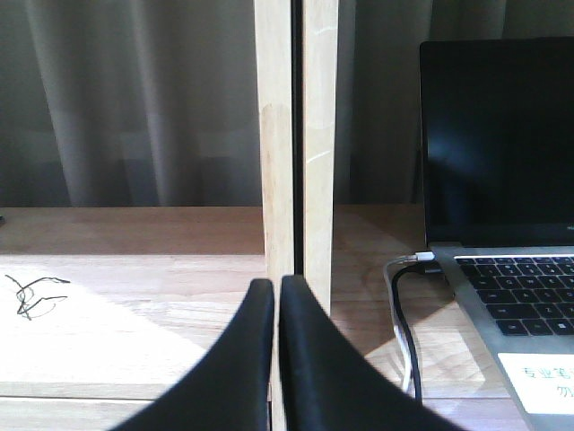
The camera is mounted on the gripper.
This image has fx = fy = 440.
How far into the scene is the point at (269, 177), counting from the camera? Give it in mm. around 258 millimeters
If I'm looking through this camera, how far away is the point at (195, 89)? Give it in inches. around 24.4 inches
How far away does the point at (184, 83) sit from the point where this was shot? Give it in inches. around 24.3 inches
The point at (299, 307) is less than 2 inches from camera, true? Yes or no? no
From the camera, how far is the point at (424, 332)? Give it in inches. around 14.4 inches
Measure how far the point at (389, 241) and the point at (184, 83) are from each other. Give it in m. around 0.347 meters
